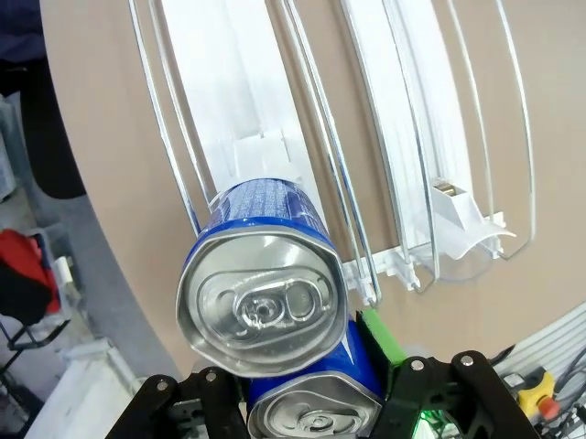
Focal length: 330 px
Of the two, the spot at pixel (x=81, y=272) and the blue-and-white aluminium drink can at (x=316, y=407), which is closest to the camera? Answer: The blue-and-white aluminium drink can at (x=316, y=407) is in front.
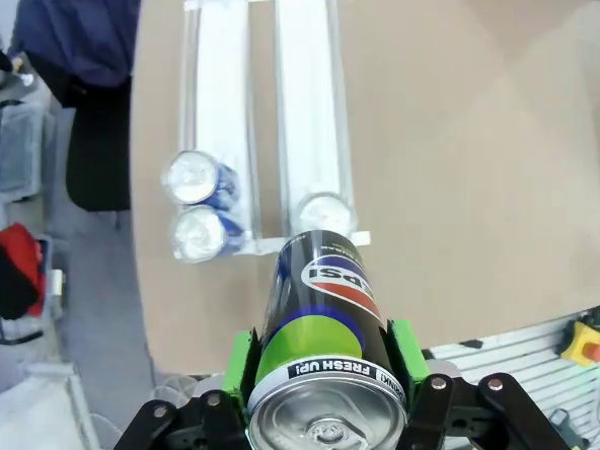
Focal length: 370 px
Of the two, the spot at pixel (x=295, y=208) and the spot at pixel (x=347, y=391), which is closest to the camera? Answer: The spot at pixel (x=347, y=391) is in front.
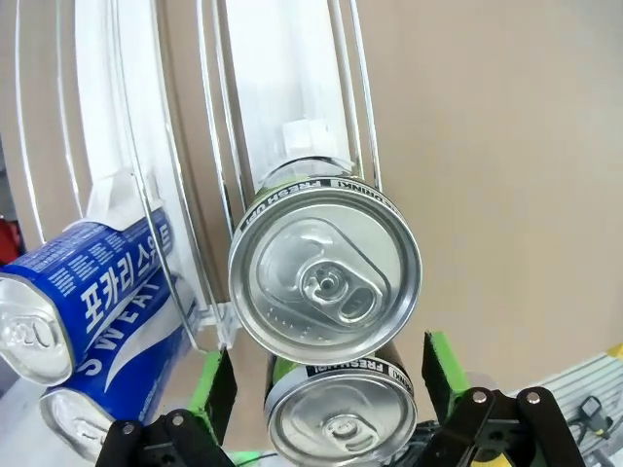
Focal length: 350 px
Of the two, the spot at pixel (x=25, y=308) and the spot at pixel (x=173, y=167), which is closest to the camera? Answer: The spot at pixel (x=25, y=308) is in front.
